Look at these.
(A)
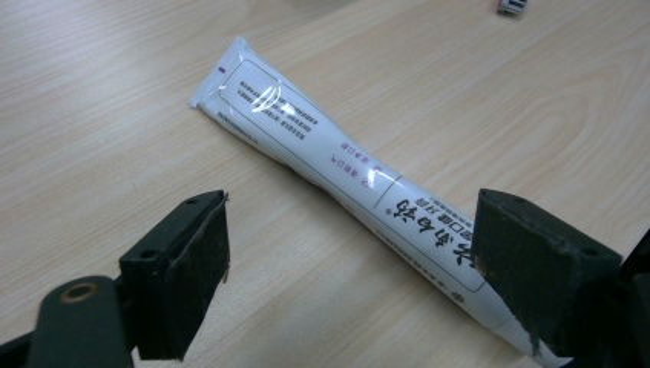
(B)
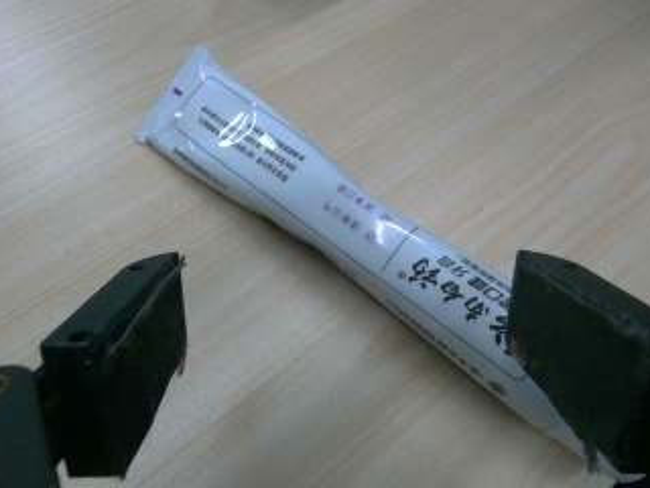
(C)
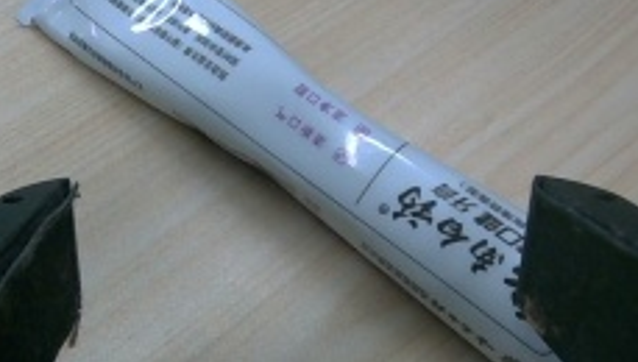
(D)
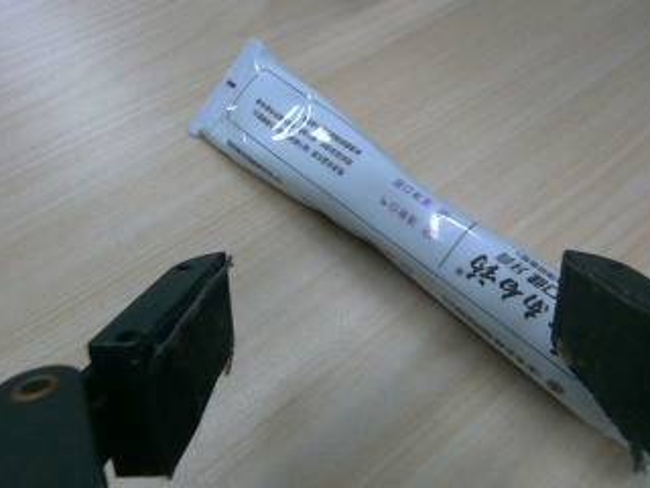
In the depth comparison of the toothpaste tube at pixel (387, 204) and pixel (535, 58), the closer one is the toothpaste tube at pixel (387, 204).
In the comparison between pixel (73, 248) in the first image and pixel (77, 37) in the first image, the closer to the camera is pixel (73, 248) in the first image.
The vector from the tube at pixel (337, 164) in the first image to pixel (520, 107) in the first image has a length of 13 cm.
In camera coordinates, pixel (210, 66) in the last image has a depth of 21 cm.
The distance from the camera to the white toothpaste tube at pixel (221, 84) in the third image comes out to 14 cm.
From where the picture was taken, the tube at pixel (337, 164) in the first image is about 14 cm away.
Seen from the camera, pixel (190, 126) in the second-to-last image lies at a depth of 16 cm.
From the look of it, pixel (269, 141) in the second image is 15 cm from the camera.
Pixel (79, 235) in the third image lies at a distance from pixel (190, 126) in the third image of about 4 cm.
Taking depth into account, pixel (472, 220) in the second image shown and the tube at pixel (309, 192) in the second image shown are 6 cm apart.
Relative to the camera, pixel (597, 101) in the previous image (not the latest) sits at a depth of 18 cm.
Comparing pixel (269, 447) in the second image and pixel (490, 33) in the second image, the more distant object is pixel (490, 33) in the second image.
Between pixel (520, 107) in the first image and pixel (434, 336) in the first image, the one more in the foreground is pixel (434, 336) in the first image.
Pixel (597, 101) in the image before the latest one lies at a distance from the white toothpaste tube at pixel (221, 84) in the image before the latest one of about 11 cm.
